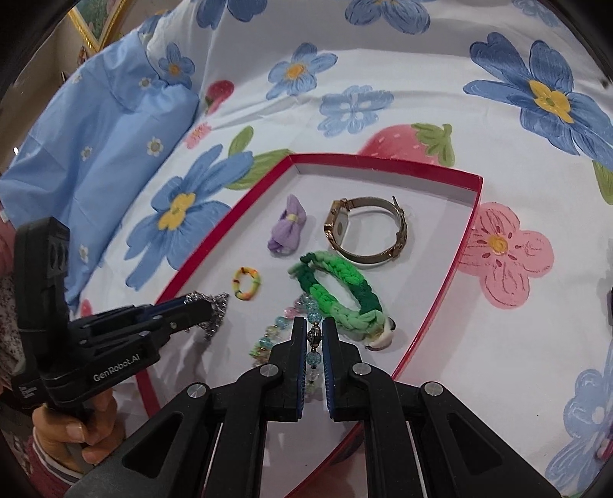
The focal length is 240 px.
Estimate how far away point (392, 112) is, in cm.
23.6
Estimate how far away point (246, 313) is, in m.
0.183
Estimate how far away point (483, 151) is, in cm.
15.6
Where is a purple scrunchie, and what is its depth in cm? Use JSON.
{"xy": [284, 241], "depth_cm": 19.3}
